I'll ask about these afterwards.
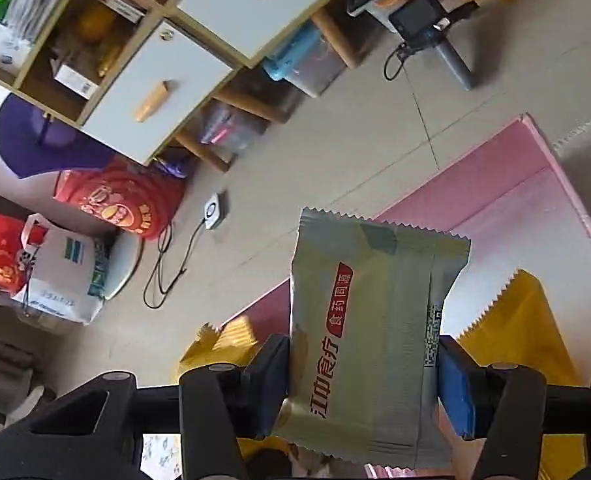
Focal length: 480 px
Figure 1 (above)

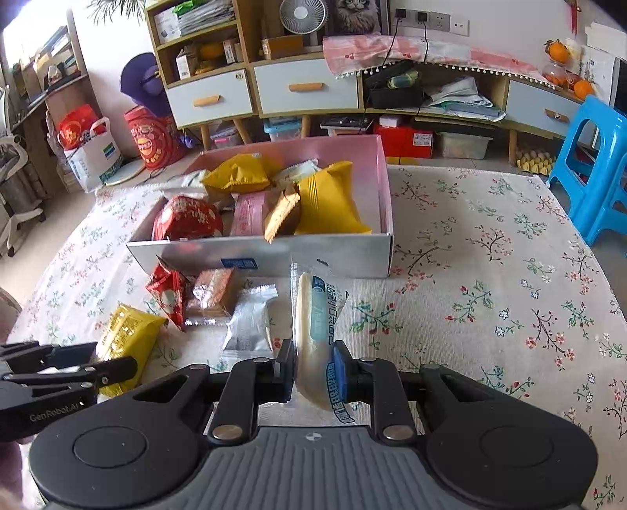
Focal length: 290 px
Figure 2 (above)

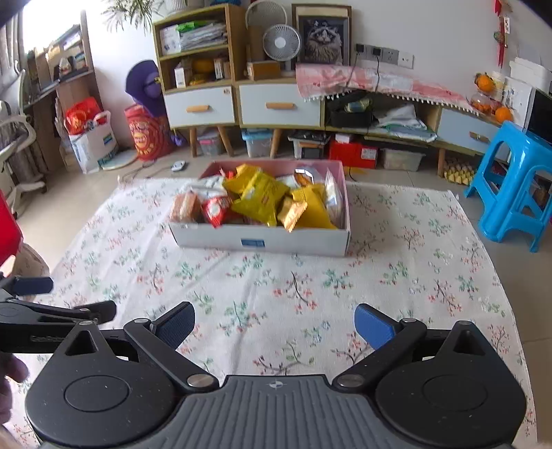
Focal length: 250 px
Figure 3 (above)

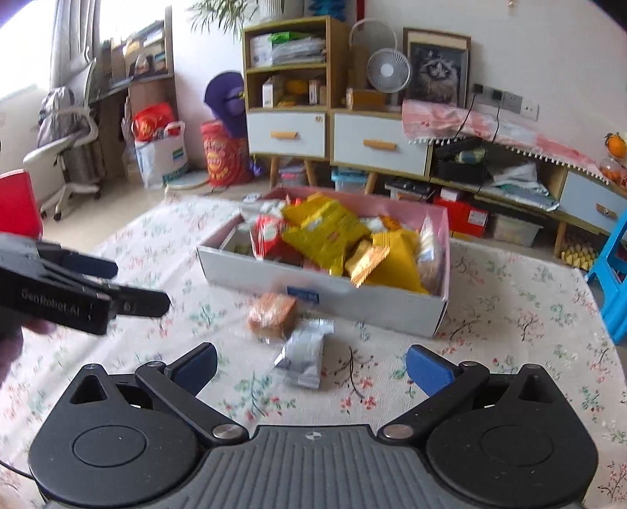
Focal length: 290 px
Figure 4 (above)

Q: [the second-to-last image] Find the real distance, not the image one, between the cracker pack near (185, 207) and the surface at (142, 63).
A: approx. 1281 mm
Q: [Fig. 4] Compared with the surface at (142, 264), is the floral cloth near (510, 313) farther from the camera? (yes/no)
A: no
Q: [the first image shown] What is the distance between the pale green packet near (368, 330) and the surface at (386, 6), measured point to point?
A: approx. 919 mm
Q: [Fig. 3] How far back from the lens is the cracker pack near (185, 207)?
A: approx. 337 mm
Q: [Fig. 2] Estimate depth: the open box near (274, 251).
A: approx. 228 mm
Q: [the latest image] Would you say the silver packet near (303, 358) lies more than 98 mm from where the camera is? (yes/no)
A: yes
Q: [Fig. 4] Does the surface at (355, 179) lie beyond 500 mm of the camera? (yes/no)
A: yes
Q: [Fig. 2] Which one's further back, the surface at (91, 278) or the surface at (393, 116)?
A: the surface at (393, 116)
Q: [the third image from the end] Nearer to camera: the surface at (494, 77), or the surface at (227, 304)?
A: the surface at (227, 304)
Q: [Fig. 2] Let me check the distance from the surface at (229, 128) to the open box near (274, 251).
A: approx. 1112 mm
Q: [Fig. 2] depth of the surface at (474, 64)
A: approx. 684 mm
